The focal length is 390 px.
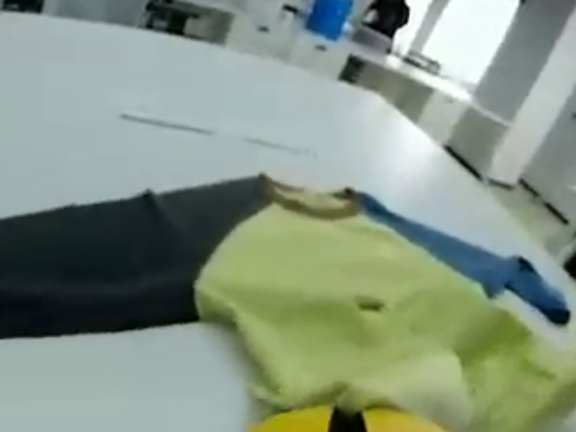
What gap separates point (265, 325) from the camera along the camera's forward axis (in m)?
0.256

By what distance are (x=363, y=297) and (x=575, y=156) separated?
514.8cm

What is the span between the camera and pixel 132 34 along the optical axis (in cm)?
83.6

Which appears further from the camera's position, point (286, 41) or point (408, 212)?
point (286, 41)

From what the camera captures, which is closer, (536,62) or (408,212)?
(408,212)

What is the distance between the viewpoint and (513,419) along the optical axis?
0.202m

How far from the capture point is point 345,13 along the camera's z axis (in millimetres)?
2471

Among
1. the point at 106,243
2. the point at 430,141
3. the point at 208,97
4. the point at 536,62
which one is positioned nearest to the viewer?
the point at 106,243

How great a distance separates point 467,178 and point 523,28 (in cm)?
433.4

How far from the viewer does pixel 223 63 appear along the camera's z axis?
2.761 ft

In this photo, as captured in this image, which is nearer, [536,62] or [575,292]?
[575,292]

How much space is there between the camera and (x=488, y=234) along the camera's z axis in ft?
1.891

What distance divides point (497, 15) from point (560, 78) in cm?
160.7

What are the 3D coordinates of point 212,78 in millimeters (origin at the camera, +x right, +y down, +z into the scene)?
(-152, -264, 723)

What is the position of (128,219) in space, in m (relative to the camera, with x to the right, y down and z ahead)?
(-0.131, 0.001, 0.305)

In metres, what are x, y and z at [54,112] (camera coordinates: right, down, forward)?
(-0.292, -0.130, 0.414)

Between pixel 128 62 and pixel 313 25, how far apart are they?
2179mm

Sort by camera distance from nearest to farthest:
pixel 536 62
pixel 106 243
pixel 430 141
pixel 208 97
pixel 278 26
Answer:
1. pixel 106 243
2. pixel 208 97
3. pixel 430 141
4. pixel 278 26
5. pixel 536 62

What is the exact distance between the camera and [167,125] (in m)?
0.484

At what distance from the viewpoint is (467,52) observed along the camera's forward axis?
4893 millimetres

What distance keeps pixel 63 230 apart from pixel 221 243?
0.130 m

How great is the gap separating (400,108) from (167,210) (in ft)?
10.236

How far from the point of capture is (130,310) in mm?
235
